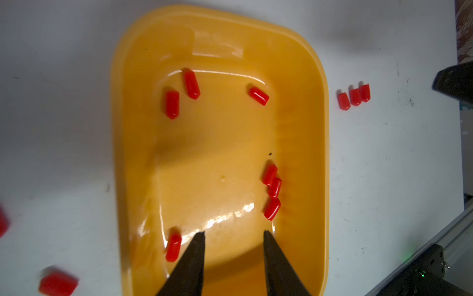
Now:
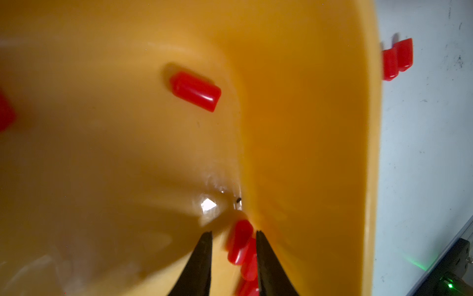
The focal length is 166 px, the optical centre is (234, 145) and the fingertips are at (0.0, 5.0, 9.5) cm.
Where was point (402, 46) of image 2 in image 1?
[363, 88]
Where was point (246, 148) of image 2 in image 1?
[276, 126]
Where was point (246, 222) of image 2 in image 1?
[273, 164]
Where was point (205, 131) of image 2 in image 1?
[259, 114]
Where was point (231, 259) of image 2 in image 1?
[264, 183]
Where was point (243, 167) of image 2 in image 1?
[274, 136]
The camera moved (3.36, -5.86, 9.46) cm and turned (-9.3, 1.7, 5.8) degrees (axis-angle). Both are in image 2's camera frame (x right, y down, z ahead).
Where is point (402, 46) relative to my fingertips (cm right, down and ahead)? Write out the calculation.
Same point in image 1: (363, 88)
Lens distortion: small
Corrected for the turn = (363, 88) rotated by (9.3, -1.7, -5.8) degrees = (357, 44)
Parallax in x = 357 - 402 = -45 px
Pixels from centre = 357 - 234 = 123 px
Depth = (focal length * move right - pixels from centre * move ahead) / parallax = (166 * 3.36 - 123 * 9.46) / (-45) = (557.76 - 1163.58) / (-45) = -605.82 / (-45) = 13.5 cm
Right of the camera ~ 13.8 cm
Down from the camera ~ -7.5 cm
From the fingertips = (right, down, depth) - fingertips = (13.8, -7.5, 13.5) - (0.0, 5.0, 9.5) = (13.8, -12.5, 4.0) cm
Between the fingers? no
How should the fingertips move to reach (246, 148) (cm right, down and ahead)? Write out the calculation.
Same point in image 1: (276, 126)
Lens distortion: small
Corrected for the turn = (276, 126) rotated by (9.3, -1.7, -5.8) degrees = (269, 94)
Parallax in y = 94 - 148 = -54 px
Pixels from centre = 94 - 145 = -51 px
Depth = (focal length * move down - pixels from centre * move ahead) / parallax = (166 * (-5.86) - (-51) * 9.46) / (-54) = (-972.76 - (-482.46)) / (-54) = -490.3 / (-54) = 9.1 cm
Right of the camera = (x - centre x) * depth / focal length = (246 - 234) * 9.1 / 166 = 0.7 cm
Down from the camera = (y - centre y) * depth / focal length = (148 - 145) * 9.1 / 166 = 0.2 cm
From the fingertips = (right, down, depth) - fingertips = (0.7, 0.2, 9.1) - (0.0, 5.0, 9.5) = (0.7, -4.8, -0.4) cm
Between the fingers? no
